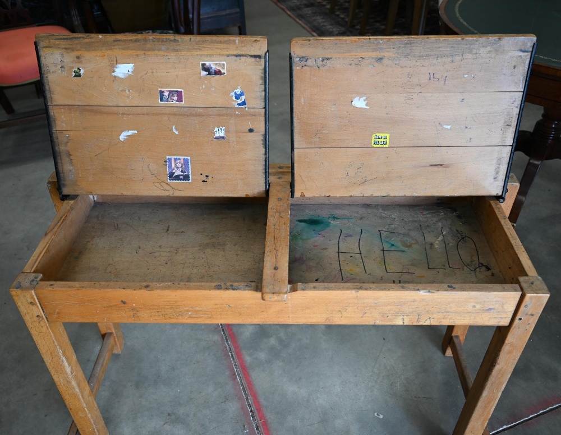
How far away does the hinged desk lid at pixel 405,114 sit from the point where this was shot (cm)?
Roughly 165.6 cm from the viewpoint.
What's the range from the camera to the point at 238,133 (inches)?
The camera is 66.5 in from the point at 238,133.
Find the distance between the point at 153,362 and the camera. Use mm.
2094 mm or so.
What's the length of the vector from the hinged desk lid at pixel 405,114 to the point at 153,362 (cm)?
That's roughly 99.7 cm.
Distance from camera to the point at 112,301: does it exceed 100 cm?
Yep
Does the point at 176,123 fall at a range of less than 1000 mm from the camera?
Nope
